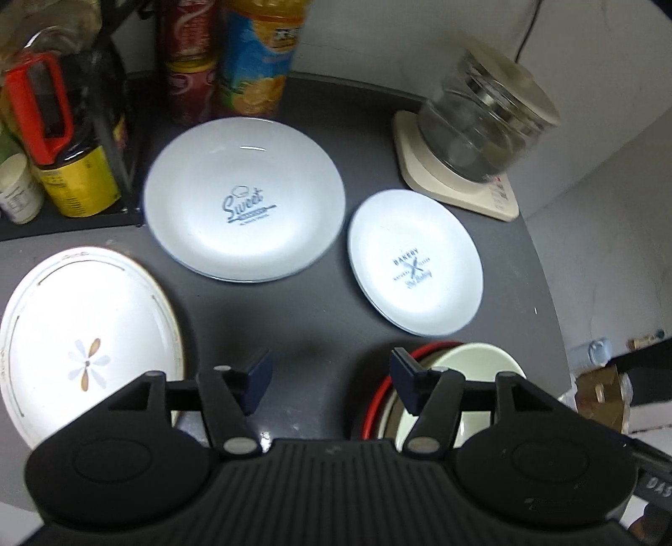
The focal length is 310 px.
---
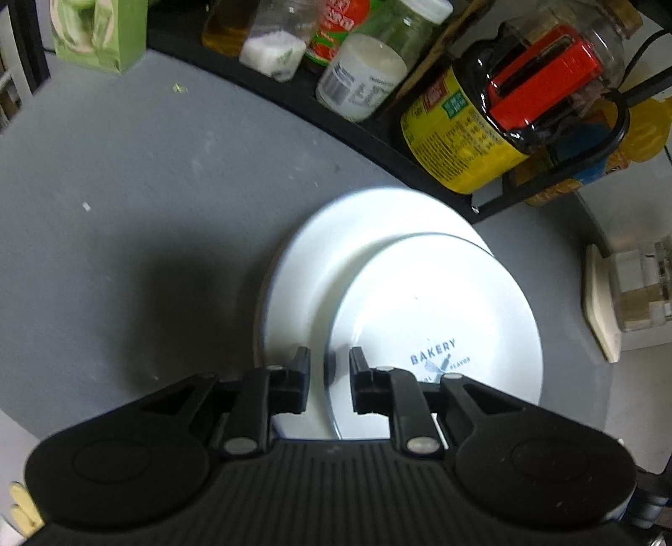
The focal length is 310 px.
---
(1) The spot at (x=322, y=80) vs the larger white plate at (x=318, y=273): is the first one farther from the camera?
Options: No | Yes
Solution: Yes
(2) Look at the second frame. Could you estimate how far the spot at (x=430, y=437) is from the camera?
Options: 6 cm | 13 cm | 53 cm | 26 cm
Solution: 6 cm
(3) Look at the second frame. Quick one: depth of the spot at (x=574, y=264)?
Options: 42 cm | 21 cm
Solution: 42 cm
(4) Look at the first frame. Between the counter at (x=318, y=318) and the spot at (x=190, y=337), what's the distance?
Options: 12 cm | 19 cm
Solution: 12 cm
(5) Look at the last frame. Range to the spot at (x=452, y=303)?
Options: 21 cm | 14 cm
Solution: 21 cm
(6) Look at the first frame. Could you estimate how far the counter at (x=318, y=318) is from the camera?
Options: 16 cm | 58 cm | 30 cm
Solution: 30 cm
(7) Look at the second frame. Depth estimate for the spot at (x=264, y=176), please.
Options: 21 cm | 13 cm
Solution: 21 cm
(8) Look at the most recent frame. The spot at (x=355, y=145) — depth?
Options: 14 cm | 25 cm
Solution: 25 cm
